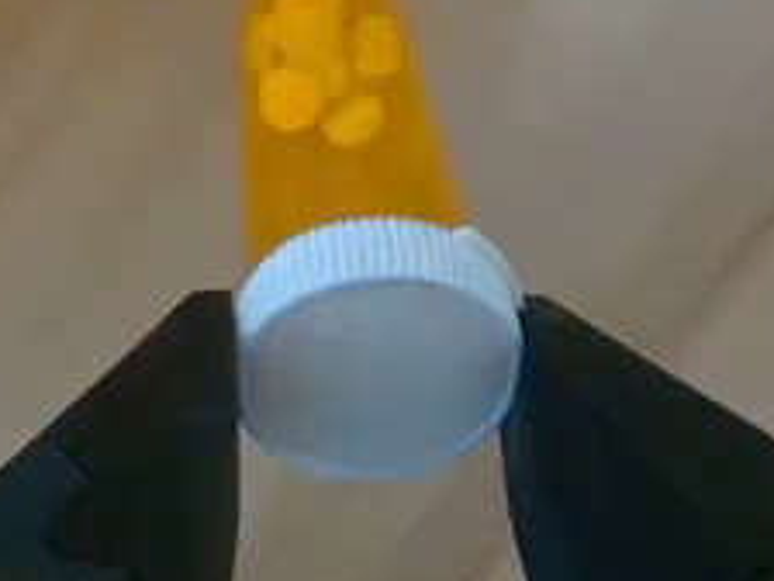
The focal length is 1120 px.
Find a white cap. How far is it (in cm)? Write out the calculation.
Position in the image: (378, 306)
Opposite edges: (378, 219), (378, 475)
Span in pixels = 475 - 219 = 256 px
True span ≈ 2.4 cm
Depth = focal length · true span / span in pixels = 1120 · 2.4 / 256 = 10.5 cm
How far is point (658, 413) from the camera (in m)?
0.079
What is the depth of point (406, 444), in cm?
10.2
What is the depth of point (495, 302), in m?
0.096
